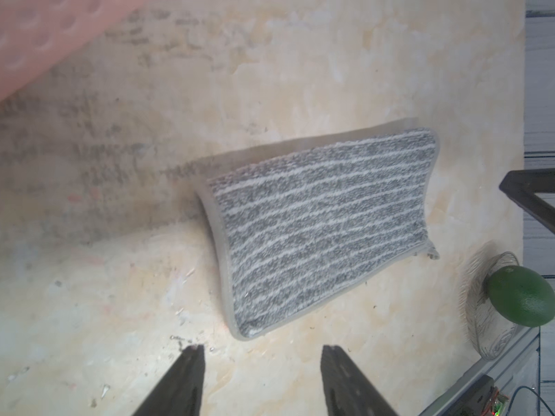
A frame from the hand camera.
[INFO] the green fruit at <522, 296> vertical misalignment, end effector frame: 0.142 metres down.
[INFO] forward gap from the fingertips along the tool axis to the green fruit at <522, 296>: 0.162 metres.
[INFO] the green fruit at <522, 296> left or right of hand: Right.
